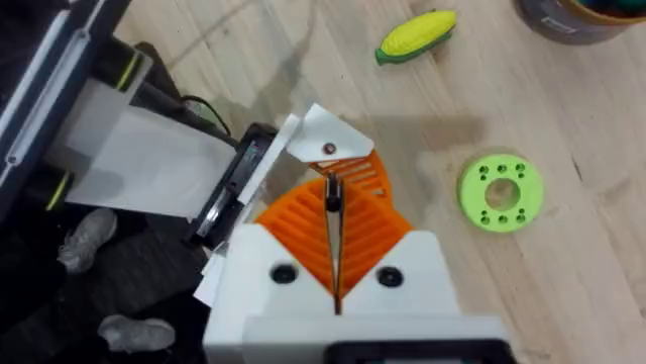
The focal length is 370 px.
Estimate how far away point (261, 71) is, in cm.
43.8
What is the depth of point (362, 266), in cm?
12.9
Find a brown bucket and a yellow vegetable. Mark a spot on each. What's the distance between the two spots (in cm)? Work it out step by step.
Brown bucket: pixel (570, 18), depth ~ 33.0 cm
Yellow vegetable: pixel (416, 36), depth ~ 38.4 cm
Difference in the image plane ~ 12.6 cm
Depth difference = 38.4 - 33.0 = 5.4 cm
Total distance = sqrt(difference in the image plane**2 + depth difference**2) = sqrt(12.6**2 + 5.4**2) = 13.7 cm
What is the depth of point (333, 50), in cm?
42.6
